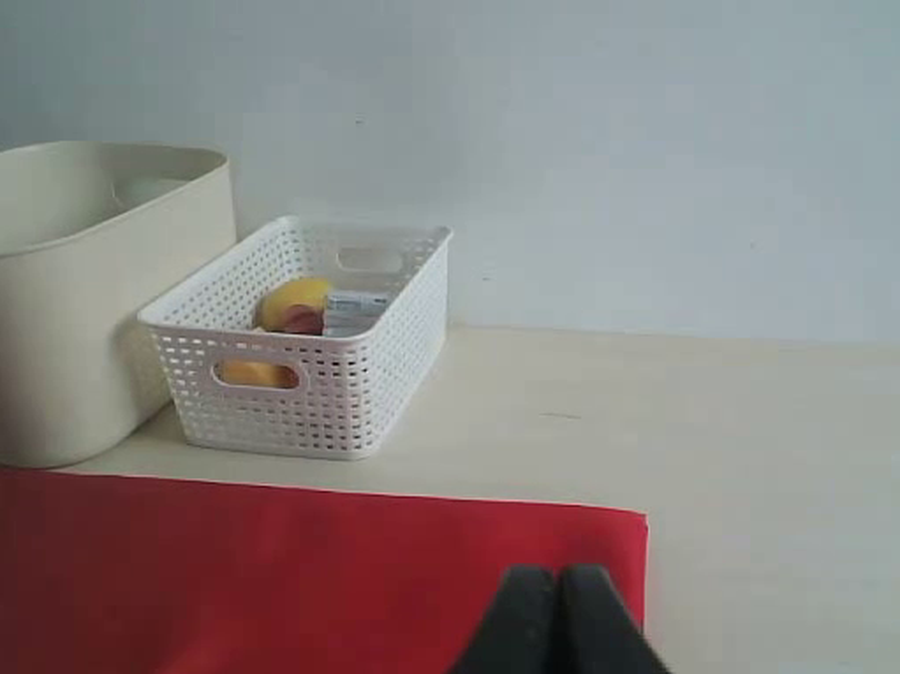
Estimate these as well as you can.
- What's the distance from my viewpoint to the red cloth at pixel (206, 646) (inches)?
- 15.7 in
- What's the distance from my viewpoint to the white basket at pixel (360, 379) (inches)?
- 20.4 in
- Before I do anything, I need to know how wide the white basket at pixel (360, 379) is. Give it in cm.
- 21.3 cm
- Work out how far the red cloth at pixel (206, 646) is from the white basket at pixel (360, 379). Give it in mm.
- 176 mm
